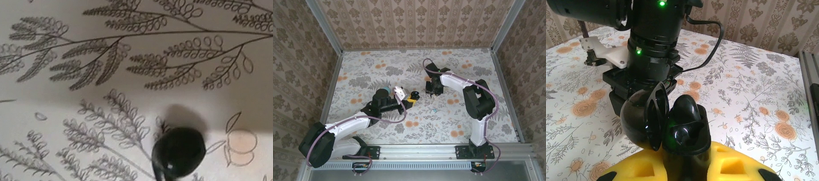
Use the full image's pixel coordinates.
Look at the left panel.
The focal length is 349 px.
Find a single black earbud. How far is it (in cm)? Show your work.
Location: (178, 154)
Edges: (152, 156), (189, 174)
Size in pixels = √((189 - 152)² + (174 - 156)²) = 41 px
Actual size ≈ 1.3 cm
Depth = focal length · actual size / size in pixels = 349 · 1.3 / 41 = 11.1 cm
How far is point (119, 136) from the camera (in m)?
0.119
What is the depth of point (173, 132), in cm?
11.1
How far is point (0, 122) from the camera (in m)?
0.125
